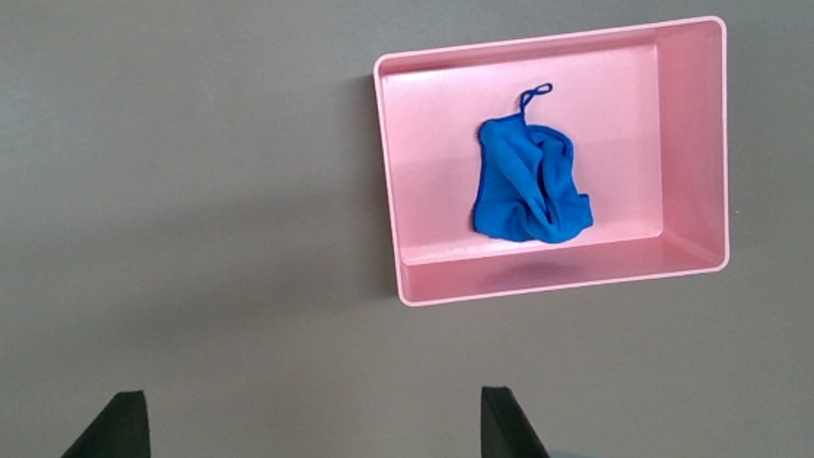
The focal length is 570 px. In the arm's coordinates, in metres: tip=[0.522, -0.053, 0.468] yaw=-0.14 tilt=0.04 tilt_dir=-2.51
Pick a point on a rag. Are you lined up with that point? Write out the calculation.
Rag: pixel (533, 183)
Going straight down, the gripper lands at: (350, 185)
Gap right in the picture ≈ 0.183 m
Gap up in the picture ≈ 0.009 m
Picture right, in the arm's axes = (cos(yaw), sin(yaw)) = (cos(-0.14), sin(-0.14)) = (0.990, -0.140)
Picture up, in the arm's axes = (-sin(yaw), cos(yaw)) = (0.140, 0.990)
Move = gap right * picture right + gap up * picture up = 0.183 * (0.990, -0.140) + 0.009 * (0.140, 0.990) = (0.182, -0.017) m
Goal = tip + move = (0.522, -0.053) + (0.182, -0.017) = (0.704, -0.070) m
Length of the move = sqrt(0.182^2 + (-0.017)^2) = 0.183 m
Lined up (within 0.02 m)? 0.183 >= 0.02, so no
